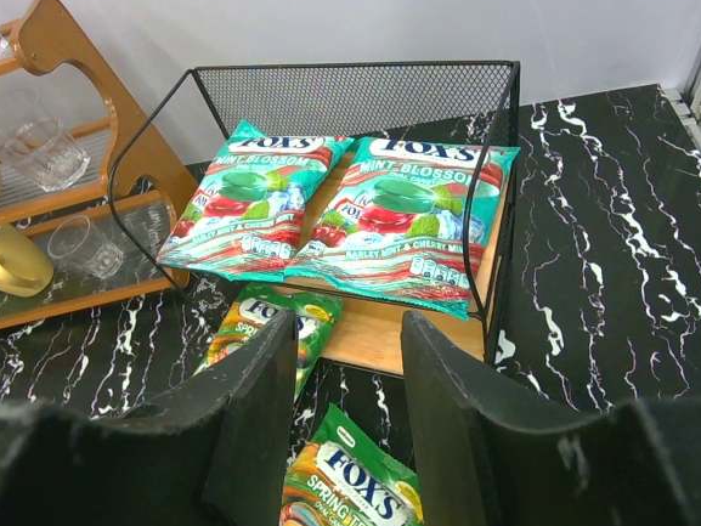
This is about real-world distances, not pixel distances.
Query: Distance of the point at [60, 141] relative to the point at [565, 134]? A rough figure will do.
Result: 61 cm
Query: What depth does the camera see the point at [66, 147] at? A rough figure will do.
Result: 54 cm
Query: How far away does the point at [60, 141] sit from the point where this was shot? A rough figure will do.
Result: 54 cm
Query: Depth to the point at [317, 481], please. A rough figure will do.
Result: 42 cm
